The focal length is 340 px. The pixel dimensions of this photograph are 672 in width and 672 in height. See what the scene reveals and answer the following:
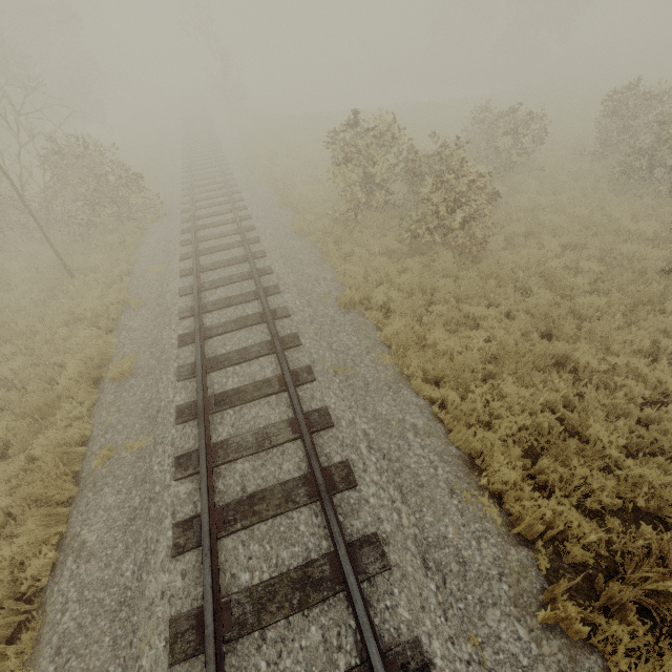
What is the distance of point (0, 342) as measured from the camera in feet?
27.4

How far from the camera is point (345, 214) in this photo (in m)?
12.1

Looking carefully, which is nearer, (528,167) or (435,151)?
(435,151)

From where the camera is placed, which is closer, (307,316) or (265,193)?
(307,316)

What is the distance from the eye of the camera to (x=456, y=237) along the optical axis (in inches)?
368

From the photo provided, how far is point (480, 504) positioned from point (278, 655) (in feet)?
9.67

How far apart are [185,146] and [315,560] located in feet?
85.6

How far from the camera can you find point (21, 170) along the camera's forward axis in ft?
29.4

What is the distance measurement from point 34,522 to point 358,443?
4744mm

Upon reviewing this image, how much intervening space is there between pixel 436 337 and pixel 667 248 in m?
7.22

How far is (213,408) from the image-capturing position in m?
5.84

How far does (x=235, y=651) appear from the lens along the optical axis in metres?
3.52

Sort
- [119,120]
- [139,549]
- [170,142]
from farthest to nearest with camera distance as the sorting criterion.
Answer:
[119,120] > [170,142] > [139,549]

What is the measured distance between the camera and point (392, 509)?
444 centimetres

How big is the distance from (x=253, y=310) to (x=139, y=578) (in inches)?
208

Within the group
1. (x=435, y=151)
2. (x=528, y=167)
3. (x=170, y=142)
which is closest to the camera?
(x=435, y=151)

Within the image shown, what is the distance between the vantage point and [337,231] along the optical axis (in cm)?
1115

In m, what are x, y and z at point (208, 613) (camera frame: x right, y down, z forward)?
(-1.36, 2.96, 3.59)

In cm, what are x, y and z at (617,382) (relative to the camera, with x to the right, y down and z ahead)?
(498, 83, 594)

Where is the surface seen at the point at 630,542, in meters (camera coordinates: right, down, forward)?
(3.59, 2.51, 4.09)
